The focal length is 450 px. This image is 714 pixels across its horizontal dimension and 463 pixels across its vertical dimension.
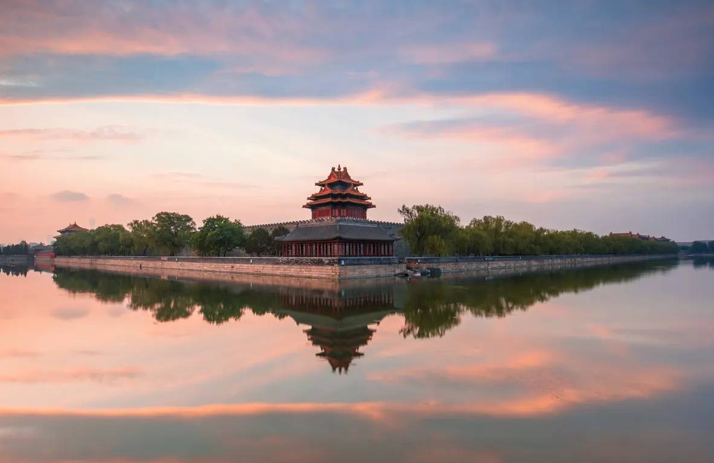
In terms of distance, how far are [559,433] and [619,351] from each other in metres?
7.01

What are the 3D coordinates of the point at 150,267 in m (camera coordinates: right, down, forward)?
(-27.28, 4.80, 57.86)

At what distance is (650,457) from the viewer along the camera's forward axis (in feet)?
21.9

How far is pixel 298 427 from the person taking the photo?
25.3 ft

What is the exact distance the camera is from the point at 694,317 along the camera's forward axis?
63.7 ft

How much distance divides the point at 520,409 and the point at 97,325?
53.6ft

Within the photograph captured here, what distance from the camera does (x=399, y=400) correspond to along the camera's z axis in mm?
9010

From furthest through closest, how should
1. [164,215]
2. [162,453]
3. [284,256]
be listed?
[164,215] > [284,256] > [162,453]

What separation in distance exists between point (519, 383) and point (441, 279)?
1128 inches

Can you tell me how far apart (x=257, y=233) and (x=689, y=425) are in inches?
1957

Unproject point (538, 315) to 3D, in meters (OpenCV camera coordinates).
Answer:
(7.91, 3.69, 19.69)

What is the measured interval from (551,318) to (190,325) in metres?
14.9

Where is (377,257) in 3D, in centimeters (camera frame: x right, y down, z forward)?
(180, 238, 4055)

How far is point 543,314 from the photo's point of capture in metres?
19.9

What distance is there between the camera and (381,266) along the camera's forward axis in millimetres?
38963

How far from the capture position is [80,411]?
8.53 m

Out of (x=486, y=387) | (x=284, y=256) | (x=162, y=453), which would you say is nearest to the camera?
(x=162, y=453)

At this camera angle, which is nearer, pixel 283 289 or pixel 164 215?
pixel 283 289

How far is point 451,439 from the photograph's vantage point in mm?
7246

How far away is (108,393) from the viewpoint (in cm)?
948

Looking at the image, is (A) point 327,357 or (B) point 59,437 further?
(A) point 327,357

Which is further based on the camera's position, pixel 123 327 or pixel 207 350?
pixel 123 327

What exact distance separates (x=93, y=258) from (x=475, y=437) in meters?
79.2
